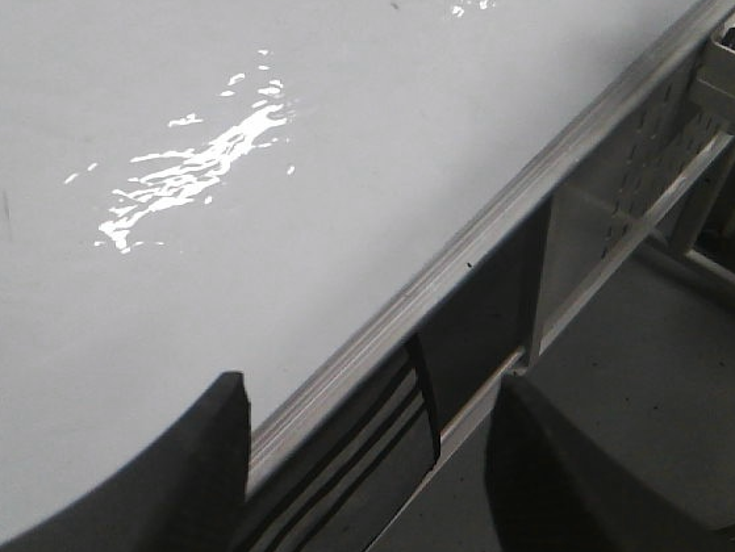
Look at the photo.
**Estimate the distance between the camera and pixel <376, 509>. Tell me briefly.**
Roughly 56.5 cm from the viewpoint.

**Which has the larger depth value, pixel <34, 444> or pixel <387, 76>? Answer in a sentence.**
It would be pixel <387, 76>.

**What depth would a depth sensor at the camera report for pixel <451, 527>? Tell me briefly.**
Around 102.3 cm.

**Range to pixel <579, 385>? Answer in a sentence.**
I'd estimate 111.6 cm.

**What is the depth value of pixel <251, 358>? Tell me briefly.**
Roughly 27.1 cm.

